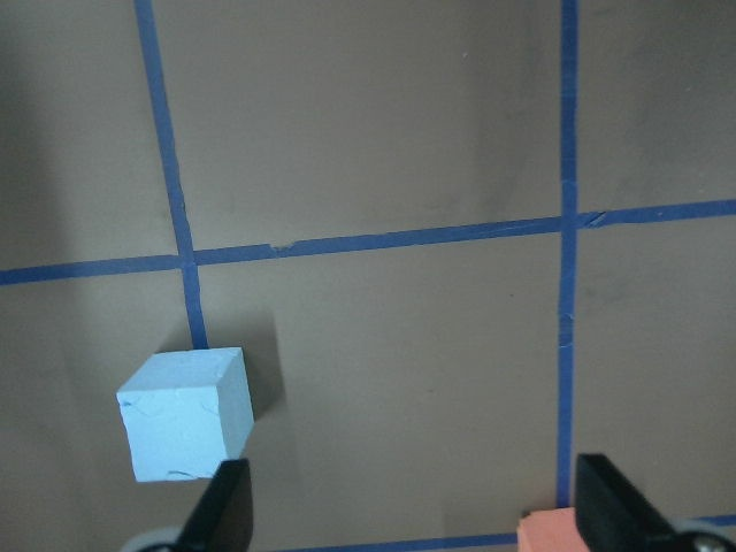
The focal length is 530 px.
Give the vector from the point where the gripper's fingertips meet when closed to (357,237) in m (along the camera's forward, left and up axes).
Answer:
(0.179, 0.020, 0.082)

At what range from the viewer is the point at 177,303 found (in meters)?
0.35

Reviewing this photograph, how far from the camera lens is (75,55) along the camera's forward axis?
31.0 centimetres

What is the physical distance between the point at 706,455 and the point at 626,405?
7.6cm

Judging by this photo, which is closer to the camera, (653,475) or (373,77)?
(373,77)

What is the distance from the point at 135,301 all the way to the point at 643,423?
358 millimetres

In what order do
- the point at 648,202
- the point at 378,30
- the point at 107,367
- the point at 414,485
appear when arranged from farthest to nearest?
the point at 414,485 > the point at 107,367 > the point at 648,202 > the point at 378,30

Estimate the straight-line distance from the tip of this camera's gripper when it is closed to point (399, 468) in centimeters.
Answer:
24.0

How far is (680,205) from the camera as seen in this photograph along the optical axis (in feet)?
1.09

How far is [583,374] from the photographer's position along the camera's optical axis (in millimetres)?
365

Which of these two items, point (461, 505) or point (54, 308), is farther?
point (461, 505)

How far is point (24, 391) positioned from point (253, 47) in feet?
0.92

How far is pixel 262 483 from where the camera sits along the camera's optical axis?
389mm

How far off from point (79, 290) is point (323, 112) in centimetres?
19.7

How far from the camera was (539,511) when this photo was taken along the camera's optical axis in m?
0.39

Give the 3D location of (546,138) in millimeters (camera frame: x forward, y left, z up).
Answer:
(323, -106, 83)

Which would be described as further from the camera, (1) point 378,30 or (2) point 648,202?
(2) point 648,202

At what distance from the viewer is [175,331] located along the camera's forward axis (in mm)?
358

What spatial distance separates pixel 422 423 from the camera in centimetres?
37.5

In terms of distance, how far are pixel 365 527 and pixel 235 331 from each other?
178 millimetres

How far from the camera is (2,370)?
366 millimetres

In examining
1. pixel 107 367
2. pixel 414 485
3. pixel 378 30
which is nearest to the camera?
pixel 378 30

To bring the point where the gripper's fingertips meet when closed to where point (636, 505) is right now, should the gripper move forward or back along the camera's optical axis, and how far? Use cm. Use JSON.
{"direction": "back", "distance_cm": 4.4}

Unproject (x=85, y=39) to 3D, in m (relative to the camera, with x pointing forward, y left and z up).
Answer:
(0.308, 0.165, 0.137)

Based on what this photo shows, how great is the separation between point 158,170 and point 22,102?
0.09 m

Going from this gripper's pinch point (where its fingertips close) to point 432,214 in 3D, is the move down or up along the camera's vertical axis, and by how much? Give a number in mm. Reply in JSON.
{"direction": "up", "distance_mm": 96}

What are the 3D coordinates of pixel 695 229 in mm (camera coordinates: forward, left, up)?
(337, -205, 30)
